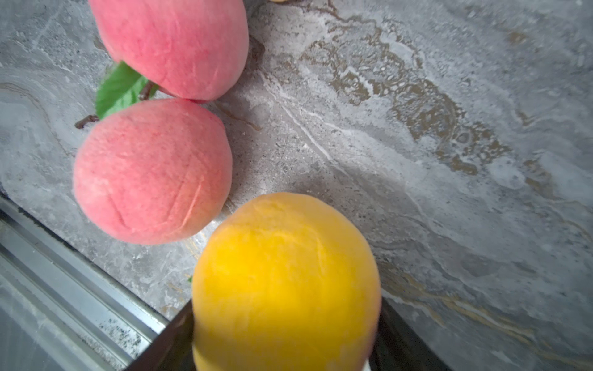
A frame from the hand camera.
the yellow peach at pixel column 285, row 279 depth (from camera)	3 in
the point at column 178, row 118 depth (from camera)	4 in
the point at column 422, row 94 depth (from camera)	5 in
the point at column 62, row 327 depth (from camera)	7 in
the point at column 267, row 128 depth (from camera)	6 in
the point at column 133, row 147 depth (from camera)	3 in
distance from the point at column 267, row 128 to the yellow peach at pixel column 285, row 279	4 in
